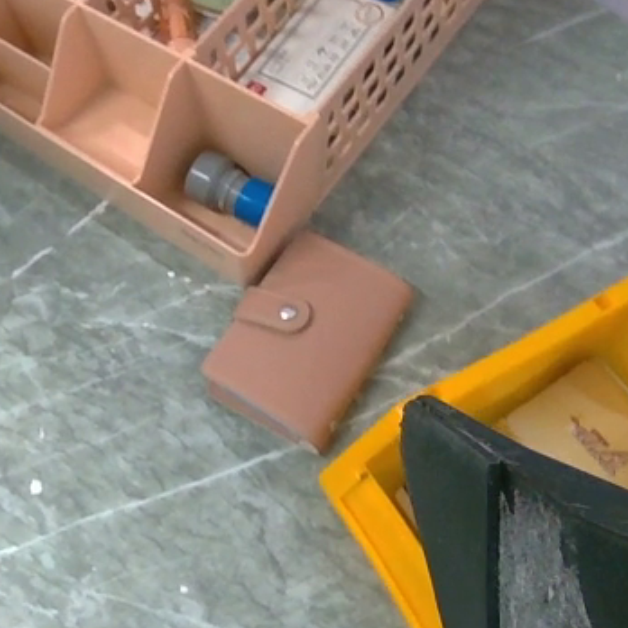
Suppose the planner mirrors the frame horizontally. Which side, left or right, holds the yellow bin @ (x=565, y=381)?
Left
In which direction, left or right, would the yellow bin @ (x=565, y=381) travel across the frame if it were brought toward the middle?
Left
